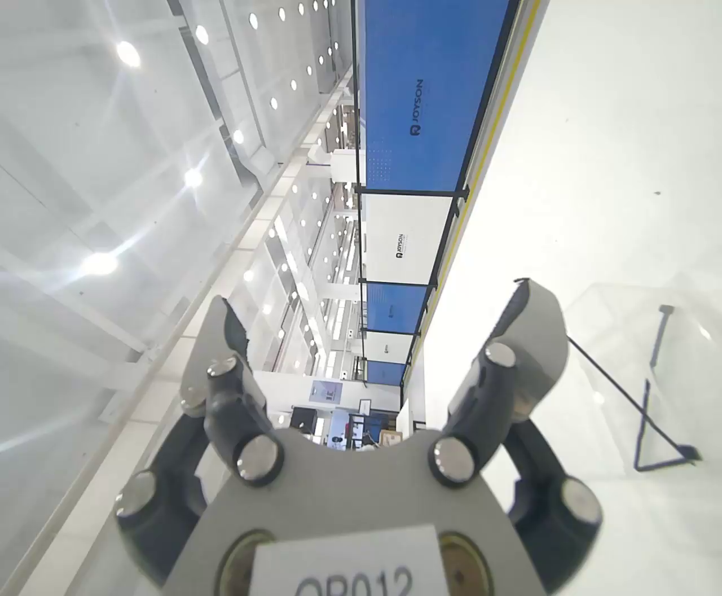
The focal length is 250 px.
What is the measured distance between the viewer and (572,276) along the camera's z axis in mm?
231

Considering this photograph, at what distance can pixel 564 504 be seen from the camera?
2.43 inches

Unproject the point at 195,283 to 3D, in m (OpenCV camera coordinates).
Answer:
(-2.549, 0.063, 3.465)

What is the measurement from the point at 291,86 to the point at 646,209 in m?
5.84

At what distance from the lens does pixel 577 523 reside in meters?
0.06

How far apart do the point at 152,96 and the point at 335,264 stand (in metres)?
3.83

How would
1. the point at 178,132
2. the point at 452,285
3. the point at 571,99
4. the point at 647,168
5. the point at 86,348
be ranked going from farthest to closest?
the point at 178,132 → the point at 86,348 → the point at 452,285 → the point at 571,99 → the point at 647,168

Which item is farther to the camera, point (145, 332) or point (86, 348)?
point (145, 332)

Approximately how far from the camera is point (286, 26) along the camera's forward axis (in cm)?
417.8

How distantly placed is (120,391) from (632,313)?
4161 mm

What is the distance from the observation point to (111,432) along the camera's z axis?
2.59 m

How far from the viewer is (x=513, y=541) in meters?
0.05

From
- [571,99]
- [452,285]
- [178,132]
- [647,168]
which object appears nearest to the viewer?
[647,168]

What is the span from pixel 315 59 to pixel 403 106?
196.89 inches

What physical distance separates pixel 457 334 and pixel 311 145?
535.2 centimetres

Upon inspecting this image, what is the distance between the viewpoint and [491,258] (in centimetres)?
41.2

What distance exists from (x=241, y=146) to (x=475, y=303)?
445.2cm

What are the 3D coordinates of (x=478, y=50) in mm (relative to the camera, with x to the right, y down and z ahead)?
(489, -1137, 1251)

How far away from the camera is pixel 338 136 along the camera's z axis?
5.48 m

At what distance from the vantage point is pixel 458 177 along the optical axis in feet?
5.95

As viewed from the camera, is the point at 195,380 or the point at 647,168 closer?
the point at 195,380

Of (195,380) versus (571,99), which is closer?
(195,380)

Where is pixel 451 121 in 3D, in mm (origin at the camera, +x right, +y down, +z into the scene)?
(434, -957, 1517)
